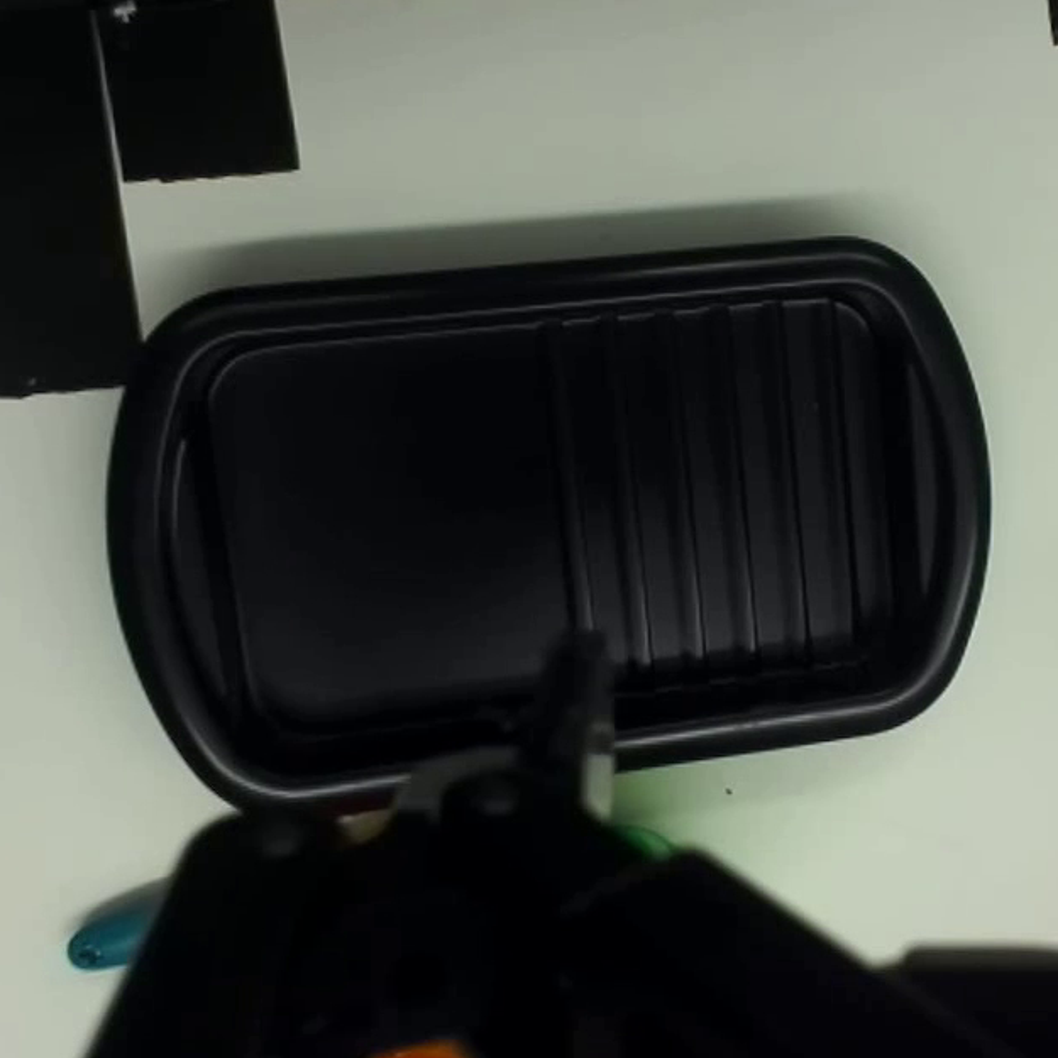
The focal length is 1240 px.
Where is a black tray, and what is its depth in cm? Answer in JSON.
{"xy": [391, 513], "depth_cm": 37.9}
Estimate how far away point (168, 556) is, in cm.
35.6
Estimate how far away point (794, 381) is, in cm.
39.5
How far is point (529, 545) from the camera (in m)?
0.388
